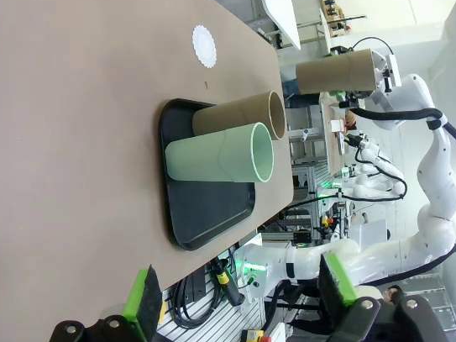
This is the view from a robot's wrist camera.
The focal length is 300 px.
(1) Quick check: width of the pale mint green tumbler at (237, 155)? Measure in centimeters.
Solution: 7.2 cm
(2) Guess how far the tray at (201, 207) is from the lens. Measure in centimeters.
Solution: 56.5 cm
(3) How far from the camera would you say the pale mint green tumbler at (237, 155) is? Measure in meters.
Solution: 0.408 m
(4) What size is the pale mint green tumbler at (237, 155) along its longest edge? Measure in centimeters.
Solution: 17.0 cm
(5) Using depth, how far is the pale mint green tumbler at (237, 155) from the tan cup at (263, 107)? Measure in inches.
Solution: 4.6 in
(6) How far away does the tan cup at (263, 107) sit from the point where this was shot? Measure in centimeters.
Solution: 48.5 cm
